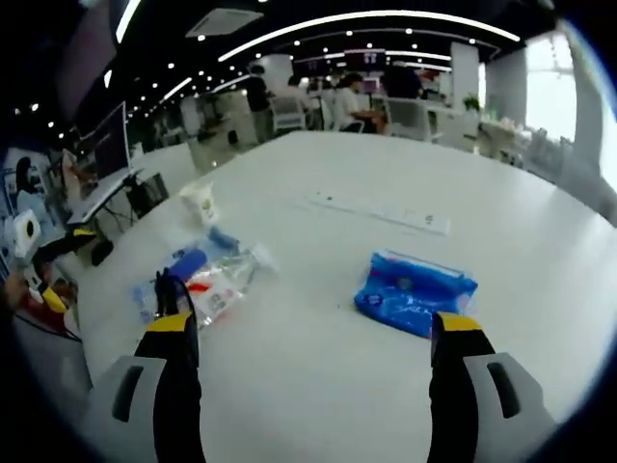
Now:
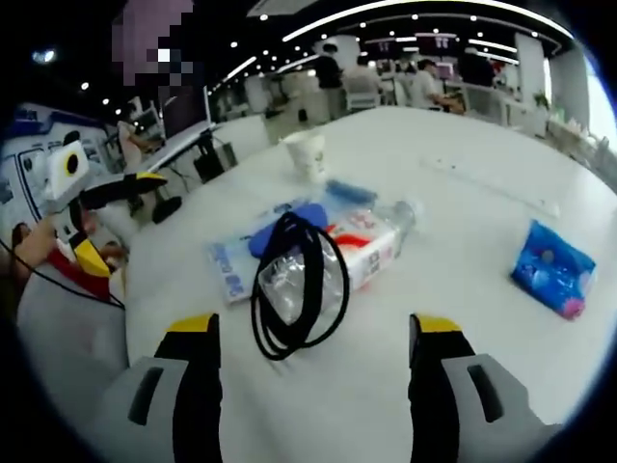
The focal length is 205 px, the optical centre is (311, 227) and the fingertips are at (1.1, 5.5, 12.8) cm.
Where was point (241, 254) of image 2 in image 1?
[150, 294]
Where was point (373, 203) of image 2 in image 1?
[236, 247]
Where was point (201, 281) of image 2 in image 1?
[127, 316]
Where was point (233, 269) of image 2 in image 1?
[145, 306]
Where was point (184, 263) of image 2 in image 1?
[116, 303]
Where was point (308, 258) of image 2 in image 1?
[169, 300]
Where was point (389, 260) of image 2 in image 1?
[234, 298]
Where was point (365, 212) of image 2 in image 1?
[213, 263]
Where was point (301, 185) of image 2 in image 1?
[197, 230]
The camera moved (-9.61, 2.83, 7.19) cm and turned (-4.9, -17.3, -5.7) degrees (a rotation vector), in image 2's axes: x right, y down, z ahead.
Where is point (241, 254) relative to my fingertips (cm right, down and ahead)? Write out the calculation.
In image 1: (150, 294)
Lens distortion: too large to triangulate
Depth by eye ≈ 23.9 cm
Right of the camera ≈ -8.6 cm
Down from the camera ≈ 3.2 cm
Offset = (right, down, depth) - fingertips = (-8.6, 3.2, 23.9) - (1.1, 5.5, 12.8) = (-9.7, -2.3, 11.1) cm
Would the fingertips close on that exact spot? no
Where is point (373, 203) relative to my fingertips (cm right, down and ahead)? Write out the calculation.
In image 1: (236, 247)
Lens distortion: too large to triangulate
Depth by eye ≈ 23.5 cm
Right of the camera ≈ 7.3 cm
Down from the camera ≈ -2.9 cm
Offset = (right, down, depth) - fingertips = (7.3, -2.9, 23.5) - (1.1, 5.5, 12.8) = (6.2, -8.4, 10.7) cm
Would the fingertips close on that exact spot? no
